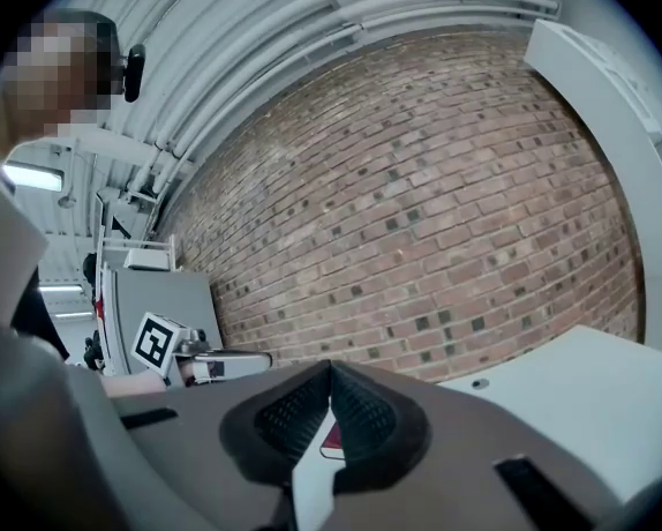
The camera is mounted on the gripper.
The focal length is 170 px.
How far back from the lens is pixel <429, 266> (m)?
Pixel <429, 266> sits about 0.518 meters away.
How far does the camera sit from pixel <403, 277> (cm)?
Its depth is about 55.0 centimeters.
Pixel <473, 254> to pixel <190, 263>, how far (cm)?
Best guess: 165.6 centimeters.
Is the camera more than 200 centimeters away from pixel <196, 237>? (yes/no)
no
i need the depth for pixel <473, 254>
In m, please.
Maybe 0.463 meters.
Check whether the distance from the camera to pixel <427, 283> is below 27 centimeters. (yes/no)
no
